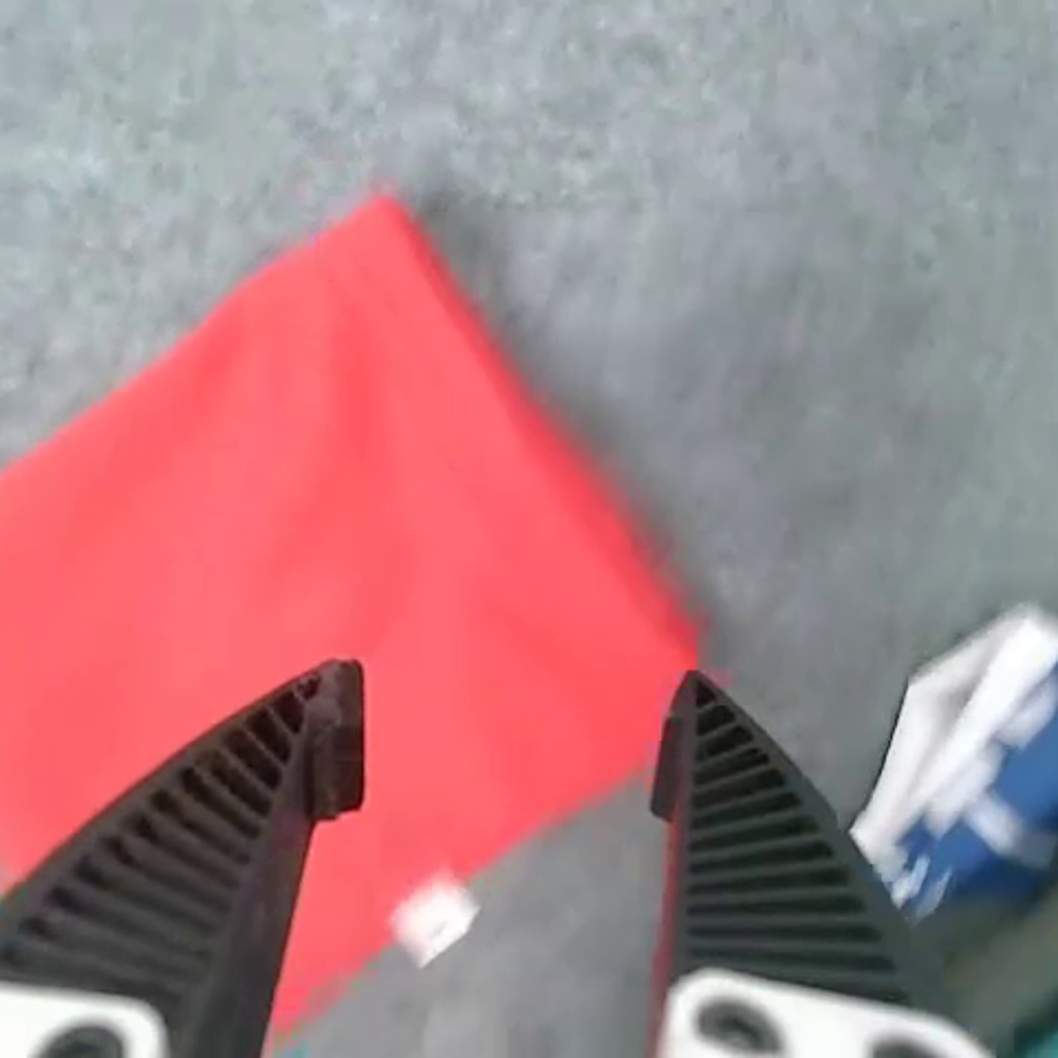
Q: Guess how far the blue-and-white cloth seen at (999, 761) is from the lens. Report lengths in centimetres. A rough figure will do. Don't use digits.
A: twenty-three centimetres
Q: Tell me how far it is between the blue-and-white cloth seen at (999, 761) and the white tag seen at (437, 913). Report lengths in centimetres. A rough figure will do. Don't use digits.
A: fourteen centimetres
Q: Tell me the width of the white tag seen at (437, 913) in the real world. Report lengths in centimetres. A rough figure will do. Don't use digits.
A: two centimetres
